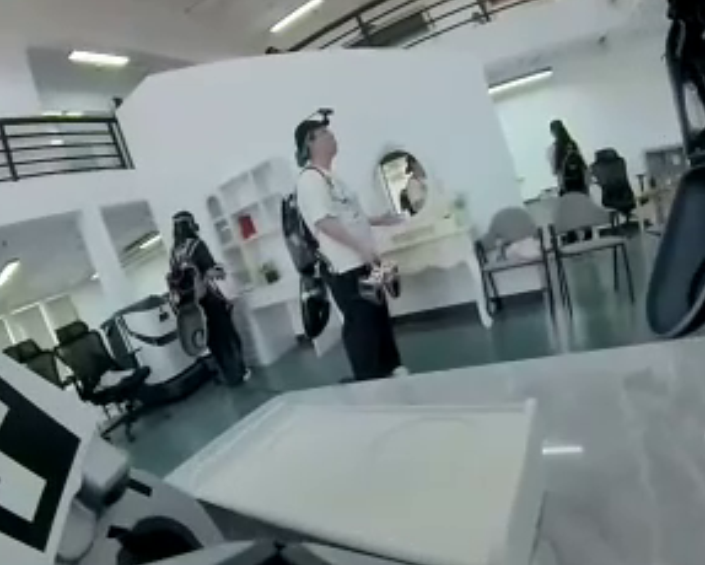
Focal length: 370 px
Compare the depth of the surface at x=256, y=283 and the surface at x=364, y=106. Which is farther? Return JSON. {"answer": "surface at x=256, y=283"}
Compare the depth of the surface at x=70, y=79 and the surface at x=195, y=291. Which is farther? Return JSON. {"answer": "surface at x=70, y=79"}
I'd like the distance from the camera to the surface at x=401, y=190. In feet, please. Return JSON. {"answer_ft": 10.8}
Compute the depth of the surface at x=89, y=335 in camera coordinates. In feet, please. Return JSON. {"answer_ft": 9.8}
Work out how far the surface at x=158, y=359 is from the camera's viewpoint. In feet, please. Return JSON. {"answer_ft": 10.5}
